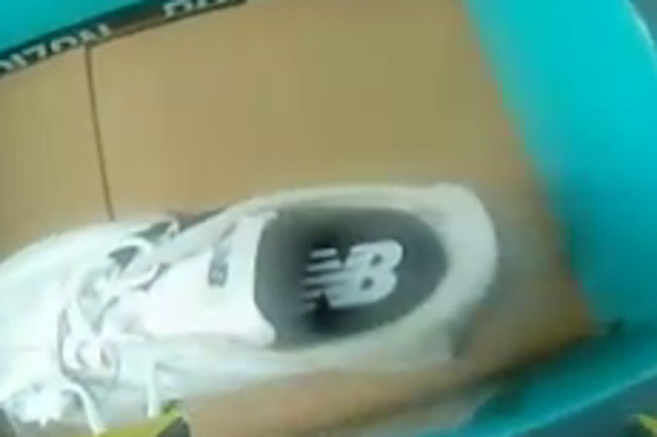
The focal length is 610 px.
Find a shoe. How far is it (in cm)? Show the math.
Pixel: (101, 327)
Edges: (207, 216), (243, 387)
Apparent size = √((243 − 207)² + (387 − 216)²) = 175 px
Real size ≈ 7.1 cm
Distance from the camera = focal length × real size / apparent size = 610 × 7.1 / 175 = 24.7 cm
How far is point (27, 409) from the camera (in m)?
0.242
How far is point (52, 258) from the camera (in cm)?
26.5
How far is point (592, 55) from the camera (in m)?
0.267
